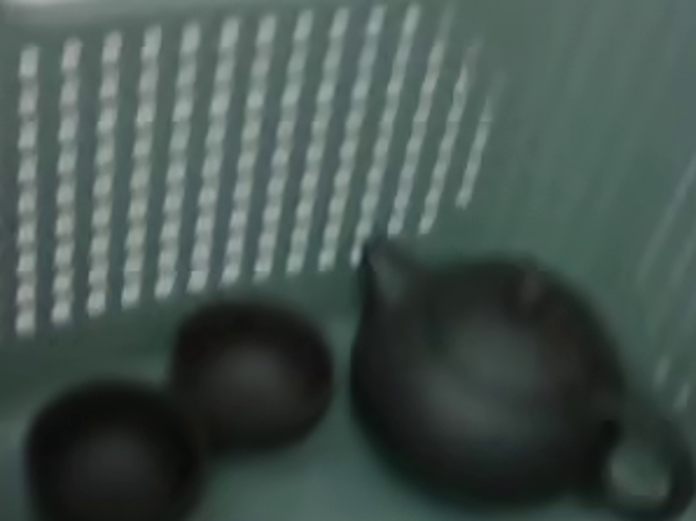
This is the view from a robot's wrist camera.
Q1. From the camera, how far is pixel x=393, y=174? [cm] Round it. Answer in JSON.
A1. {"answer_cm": 41}

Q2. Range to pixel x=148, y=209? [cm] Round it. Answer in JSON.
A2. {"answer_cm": 38}

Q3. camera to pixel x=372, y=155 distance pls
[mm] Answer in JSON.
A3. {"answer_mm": 404}

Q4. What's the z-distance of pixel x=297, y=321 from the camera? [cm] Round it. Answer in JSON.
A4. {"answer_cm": 42}

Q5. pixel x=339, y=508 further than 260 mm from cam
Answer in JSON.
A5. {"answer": true}

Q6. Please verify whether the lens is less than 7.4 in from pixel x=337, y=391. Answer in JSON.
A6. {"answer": false}

